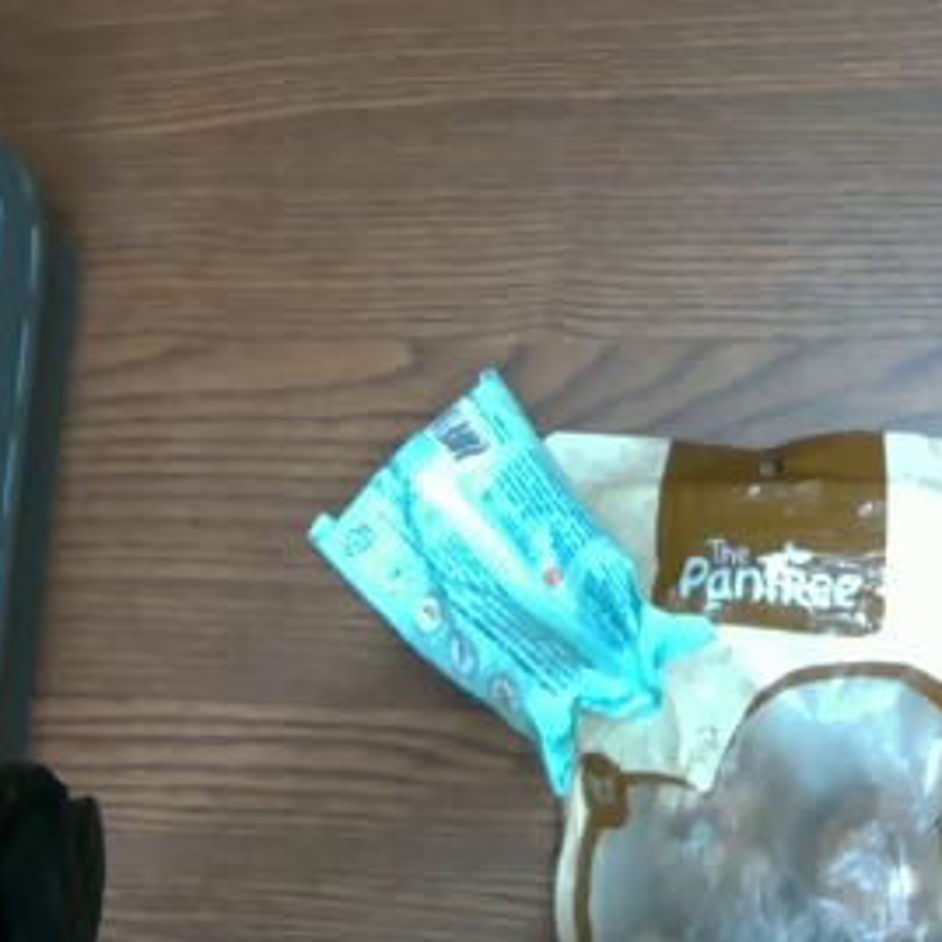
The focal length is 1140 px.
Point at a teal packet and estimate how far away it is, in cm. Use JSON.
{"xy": [467, 548], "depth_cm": 33.5}
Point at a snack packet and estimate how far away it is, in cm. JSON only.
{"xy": [765, 884], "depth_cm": 31.6}
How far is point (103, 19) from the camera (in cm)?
42.6
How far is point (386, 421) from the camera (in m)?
0.385
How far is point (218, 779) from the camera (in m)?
0.367
